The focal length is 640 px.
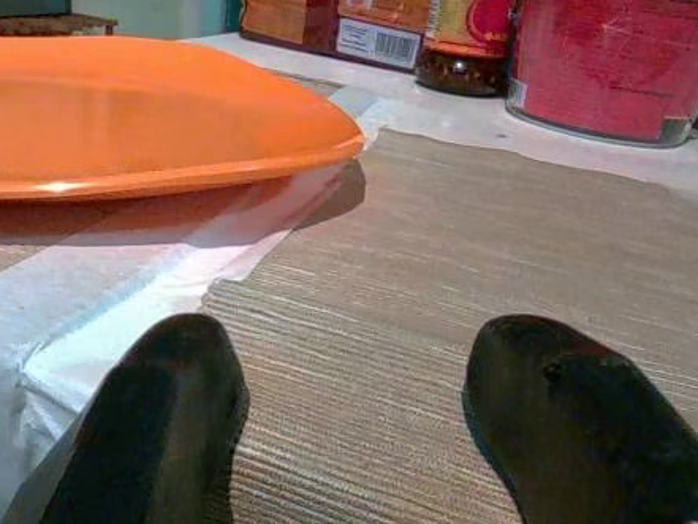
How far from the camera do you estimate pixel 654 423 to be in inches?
2.82

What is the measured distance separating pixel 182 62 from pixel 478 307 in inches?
9.46

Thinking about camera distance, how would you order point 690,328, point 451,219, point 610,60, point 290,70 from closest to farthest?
1. point 690,328
2. point 451,219
3. point 610,60
4. point 290,70

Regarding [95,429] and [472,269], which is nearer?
[95,429]

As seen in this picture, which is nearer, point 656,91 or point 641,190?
point 641,190

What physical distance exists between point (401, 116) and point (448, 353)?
0.778 ft

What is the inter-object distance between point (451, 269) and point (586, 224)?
0.249 feet

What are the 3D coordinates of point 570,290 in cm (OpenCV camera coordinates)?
(5.5, 0.7, 16.5)

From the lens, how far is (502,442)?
0.098 metres

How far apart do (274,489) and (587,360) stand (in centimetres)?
4.7

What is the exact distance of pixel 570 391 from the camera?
8.1 cm

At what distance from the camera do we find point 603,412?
0.246ft

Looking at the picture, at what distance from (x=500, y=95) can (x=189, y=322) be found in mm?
399

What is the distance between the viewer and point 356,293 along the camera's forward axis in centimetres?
14.5

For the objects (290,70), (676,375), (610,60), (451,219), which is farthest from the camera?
(290,70)

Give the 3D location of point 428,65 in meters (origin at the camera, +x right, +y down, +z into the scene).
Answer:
(0.053, -0.134, 0.447)

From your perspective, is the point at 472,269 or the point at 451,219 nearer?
the point at 472,269

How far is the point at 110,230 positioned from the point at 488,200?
0.424ft

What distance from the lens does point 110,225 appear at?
0.158m

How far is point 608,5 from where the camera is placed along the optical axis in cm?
33.8

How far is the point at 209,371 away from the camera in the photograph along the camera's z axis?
9.2 centimetres

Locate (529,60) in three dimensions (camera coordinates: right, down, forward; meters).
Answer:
(0.103, -0.116, 0.382)

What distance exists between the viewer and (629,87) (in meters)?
0.351
